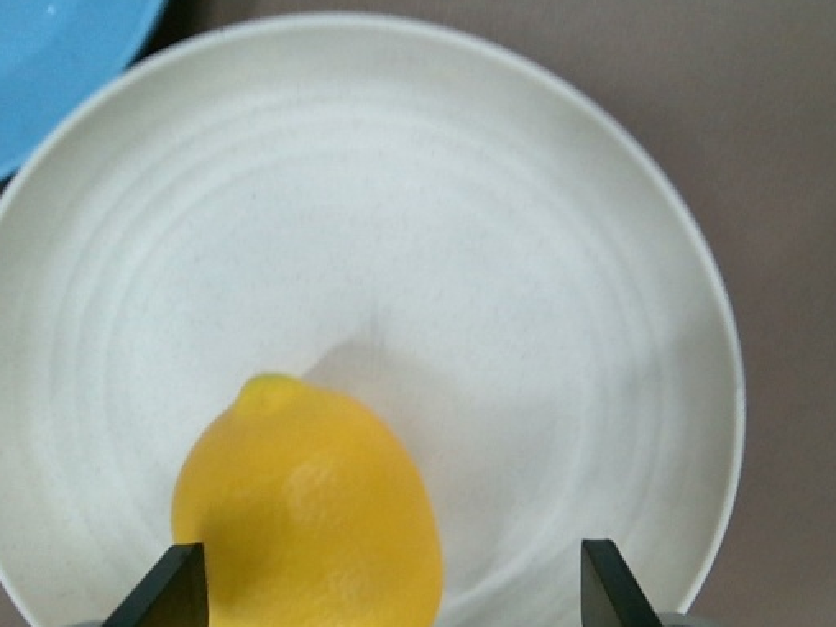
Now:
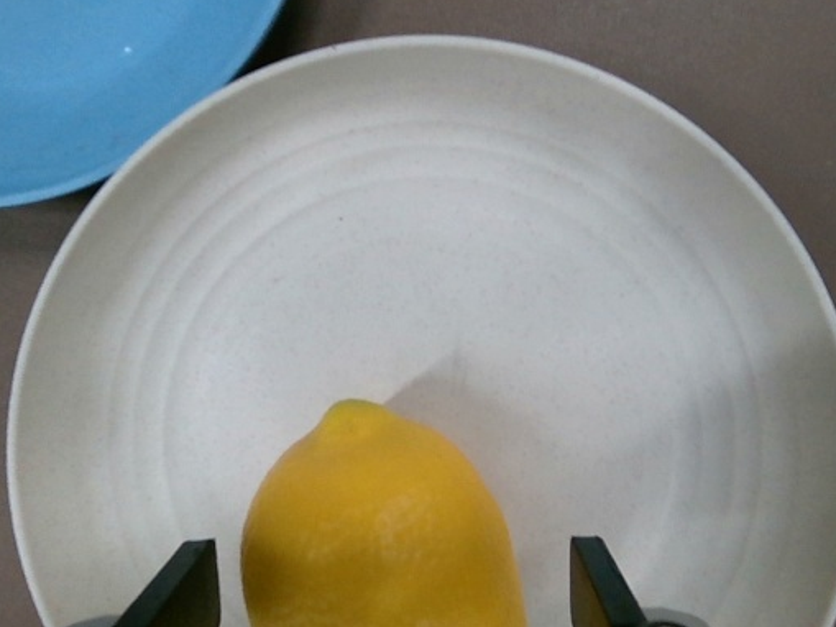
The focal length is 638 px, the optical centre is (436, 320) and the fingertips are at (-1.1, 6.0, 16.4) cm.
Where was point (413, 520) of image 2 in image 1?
[319, 485]
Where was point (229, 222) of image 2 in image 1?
[145, 205]
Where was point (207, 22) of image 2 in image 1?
[103, 3]
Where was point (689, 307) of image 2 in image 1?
[590, 264]
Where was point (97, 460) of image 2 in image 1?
[44, 438]
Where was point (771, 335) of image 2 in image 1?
[664, 286]
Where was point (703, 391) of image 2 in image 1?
[608, 341]
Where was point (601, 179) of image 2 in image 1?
[501, 145]
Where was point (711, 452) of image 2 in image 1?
[617, 398]
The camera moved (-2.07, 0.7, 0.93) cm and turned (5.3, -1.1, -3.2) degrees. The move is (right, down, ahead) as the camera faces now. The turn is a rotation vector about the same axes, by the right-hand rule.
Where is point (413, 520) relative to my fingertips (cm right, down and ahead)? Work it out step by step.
In image 1: (319, 485)
Lens distortion: small
Without the rotation = (319, 485) rotated by (-5.3, 1.1, 3.2) degrees = (318, 542)
Parallax in x = 318 - 413 = -95 px
Pixels from centre = 318 - 436 = -118 px
Depth = (focal length · move right - pixels from centre · move ahead) / parallax = (638 · (-2.07) - (-118) · 0.93) / (-95) = (-1320.66 - (-109.74)) / (-95) = -1210.92 / (-95) = 12.7 cm
Right of the camera = (x - centre x) · depth / focal length = (413 - 436) · 12.7 / 638 = -0.5 cm
Down from the camera = (y - centre y) · depth / focal length = (520 - 320) · 12.7 / 638 = 4.0 cm
Offset = (right, down, depth) - fingertips = (-0.5, 4.0, 12.7) - (-1.1, 6.0, 16.4) = (0.6, -2.0, -3.7) cm
Between the fingers? no
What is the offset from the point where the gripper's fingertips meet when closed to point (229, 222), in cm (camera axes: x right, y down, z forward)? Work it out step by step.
In image 1: (145, 205)
Lens distortion: small
Without the rotation = (145, 205) rotated by (-5.3, 1.1, 3.2) degrees = (168, 250)
Parallax in x = 168 - 229 = -61 px
Pixels from centre = 168 - 436 = -268 px
Depth = (focal length · move right - pixels from centre · move ahead) / parallax = (638 · (-2.07) - (-268) · 0.93) / (-61) = (-1320.66 - (-249.24)) / (-61) = -1071.42 / (-61) = 17.6 cm
Right of the camera = (x - centre x) · depth / focal length = (229 - 436) · 17.6 / 638 = -5.7 cm
Down from the camera = (y - centre y) · depth / focal length = (222 - 320) · 17.6 / 638 = -2.7 cm
Offset = (right, down, depth) - fingertips = (-5.7, -2.7, 17.6) - (-1.1, 6.0, 16.4) = (-4.6, -8.7, 1.2) cm
Between the fingers? no
